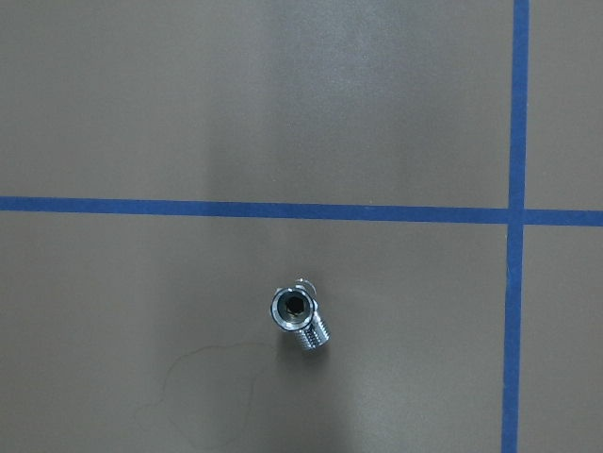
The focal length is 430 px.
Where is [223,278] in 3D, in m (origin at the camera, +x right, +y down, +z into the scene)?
(-0.053, 0.037, 0.297)

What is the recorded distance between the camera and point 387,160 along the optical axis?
290 mm

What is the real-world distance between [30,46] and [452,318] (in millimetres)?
348

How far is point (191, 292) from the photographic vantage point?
29.9 centimetres

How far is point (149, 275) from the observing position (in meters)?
0.301

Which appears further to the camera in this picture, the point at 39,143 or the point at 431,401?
the point at 39,143

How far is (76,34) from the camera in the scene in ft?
1.003

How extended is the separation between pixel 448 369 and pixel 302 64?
22.5 centimetres

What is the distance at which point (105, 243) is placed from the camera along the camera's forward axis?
303 millimetres

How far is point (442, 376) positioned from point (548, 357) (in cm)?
6.9

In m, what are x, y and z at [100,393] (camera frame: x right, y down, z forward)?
(-0.140, 0.117, 0.302)

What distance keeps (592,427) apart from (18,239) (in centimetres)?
40.8

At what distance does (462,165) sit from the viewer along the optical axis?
286mm

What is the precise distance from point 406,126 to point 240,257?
141 millimetres

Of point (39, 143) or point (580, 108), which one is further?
point (39, 143)

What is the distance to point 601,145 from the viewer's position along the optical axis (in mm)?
280

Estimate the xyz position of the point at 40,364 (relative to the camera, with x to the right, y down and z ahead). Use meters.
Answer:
(-0.184, 0.098, 0.306)

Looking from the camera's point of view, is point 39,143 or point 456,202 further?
point 39,143

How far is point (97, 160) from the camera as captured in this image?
304 millimetres

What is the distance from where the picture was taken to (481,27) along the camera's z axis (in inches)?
11.24

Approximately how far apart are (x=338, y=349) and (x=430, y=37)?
0.216 m
